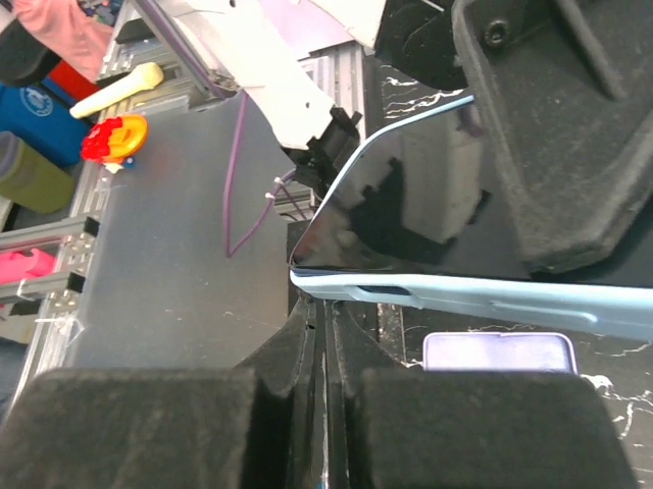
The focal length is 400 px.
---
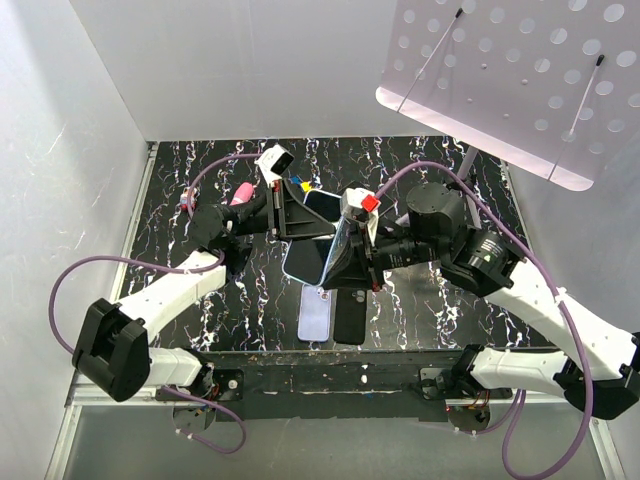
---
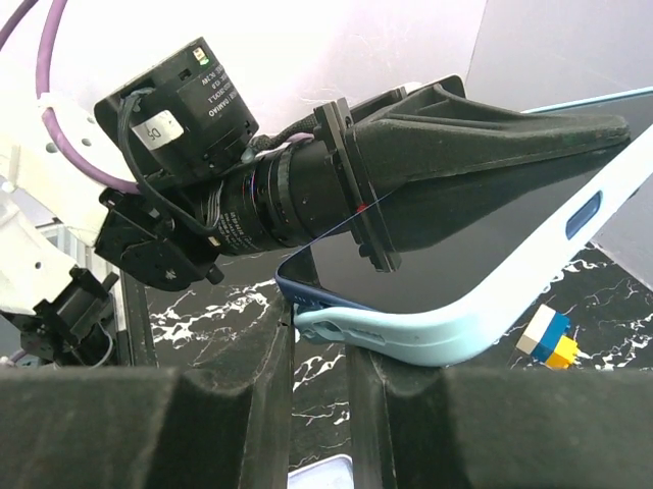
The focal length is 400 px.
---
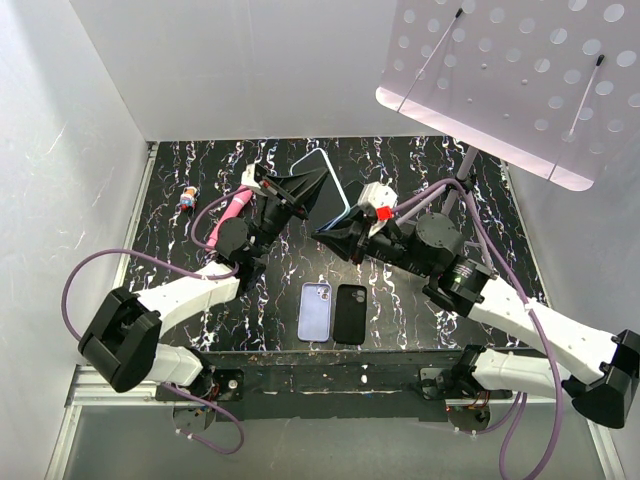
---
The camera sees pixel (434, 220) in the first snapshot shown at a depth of 10 cm.
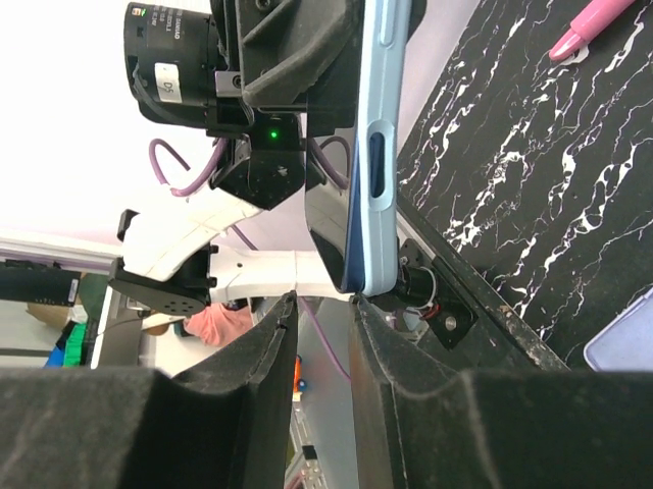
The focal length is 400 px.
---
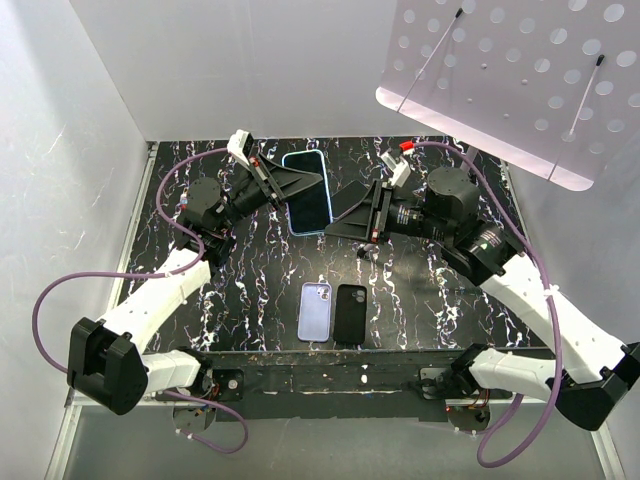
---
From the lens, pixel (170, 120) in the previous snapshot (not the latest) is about 26 cm away.
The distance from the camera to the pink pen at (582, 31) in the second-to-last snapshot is 45 cm.
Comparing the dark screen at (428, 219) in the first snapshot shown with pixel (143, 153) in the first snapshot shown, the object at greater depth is pixel (143, 153) in the first snapshot shown.
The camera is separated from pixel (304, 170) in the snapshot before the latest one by 30 cm.
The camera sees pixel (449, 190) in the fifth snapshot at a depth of 62 cm.
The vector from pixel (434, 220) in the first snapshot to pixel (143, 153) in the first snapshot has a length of 80 cm.
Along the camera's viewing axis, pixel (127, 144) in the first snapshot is 73 cm out.
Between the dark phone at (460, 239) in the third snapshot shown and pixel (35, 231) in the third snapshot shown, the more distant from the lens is pixel (35, 231) in the third snapshot shown.
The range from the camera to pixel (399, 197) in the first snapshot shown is 12 cm.
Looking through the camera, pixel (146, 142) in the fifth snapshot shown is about 67 cm away.
